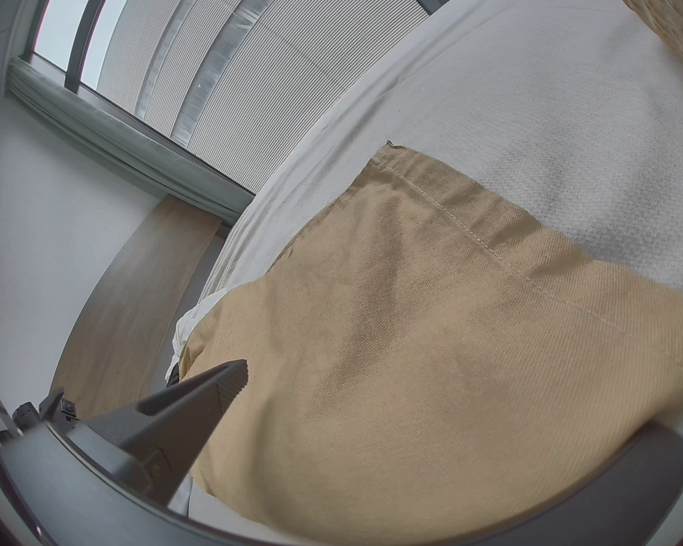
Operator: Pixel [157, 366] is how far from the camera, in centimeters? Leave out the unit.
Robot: 71.8
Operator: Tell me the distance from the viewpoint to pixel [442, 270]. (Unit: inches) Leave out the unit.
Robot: 3.3
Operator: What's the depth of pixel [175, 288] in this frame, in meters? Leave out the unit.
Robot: 0.907
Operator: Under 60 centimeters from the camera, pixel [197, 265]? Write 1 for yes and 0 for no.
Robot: 0
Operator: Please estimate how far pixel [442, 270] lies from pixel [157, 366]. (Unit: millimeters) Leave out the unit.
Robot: 1096
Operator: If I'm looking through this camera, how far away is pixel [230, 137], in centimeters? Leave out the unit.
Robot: 97.7
